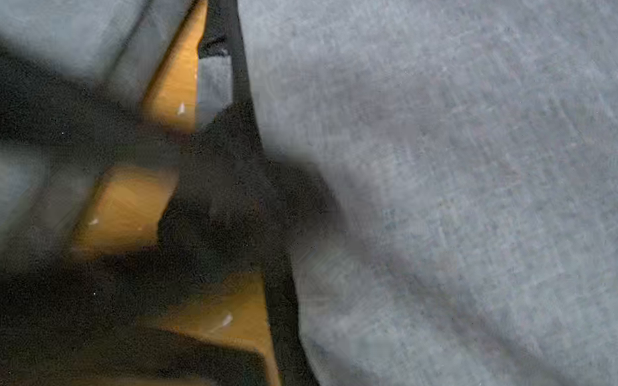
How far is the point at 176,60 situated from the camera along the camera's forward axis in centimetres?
25.2

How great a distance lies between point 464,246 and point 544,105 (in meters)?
0.038

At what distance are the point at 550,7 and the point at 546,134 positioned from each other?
36mm

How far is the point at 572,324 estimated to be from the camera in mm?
85

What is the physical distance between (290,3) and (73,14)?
0.529 feet

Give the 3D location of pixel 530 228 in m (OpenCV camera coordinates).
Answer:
(0.047, 0.007, 0.095)

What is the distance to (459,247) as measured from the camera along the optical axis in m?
0.096

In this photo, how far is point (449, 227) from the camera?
0.099 m

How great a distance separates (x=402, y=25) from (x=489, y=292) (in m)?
0.074

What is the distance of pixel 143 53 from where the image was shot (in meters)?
0.244

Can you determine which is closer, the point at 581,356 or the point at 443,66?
the point at 581,356

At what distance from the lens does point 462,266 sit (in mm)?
95

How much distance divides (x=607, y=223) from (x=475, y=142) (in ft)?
0.104

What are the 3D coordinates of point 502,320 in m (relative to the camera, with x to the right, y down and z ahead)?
(0.039, 0.024, 0.089)

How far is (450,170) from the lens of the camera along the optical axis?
10.6cm

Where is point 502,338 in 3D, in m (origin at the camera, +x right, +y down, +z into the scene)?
(0.039, 0.028, 0.087)

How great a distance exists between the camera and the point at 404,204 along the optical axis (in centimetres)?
10.5

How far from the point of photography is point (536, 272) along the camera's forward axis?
90mm

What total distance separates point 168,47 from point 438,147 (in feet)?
0.629
